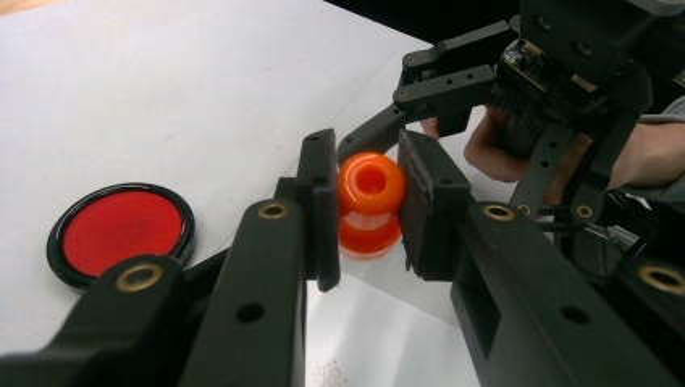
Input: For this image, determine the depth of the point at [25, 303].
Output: Approximately 0.164m
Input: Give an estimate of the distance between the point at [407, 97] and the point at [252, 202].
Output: Approximately 0.121m
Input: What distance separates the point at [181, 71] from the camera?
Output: Approximately 0.306m
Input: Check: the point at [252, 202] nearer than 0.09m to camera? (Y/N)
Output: N
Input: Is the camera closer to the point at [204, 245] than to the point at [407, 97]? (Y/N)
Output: N
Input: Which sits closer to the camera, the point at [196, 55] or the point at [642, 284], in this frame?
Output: The point at [642, 284]
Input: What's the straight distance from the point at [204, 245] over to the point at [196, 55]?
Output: Approximately 0.210m
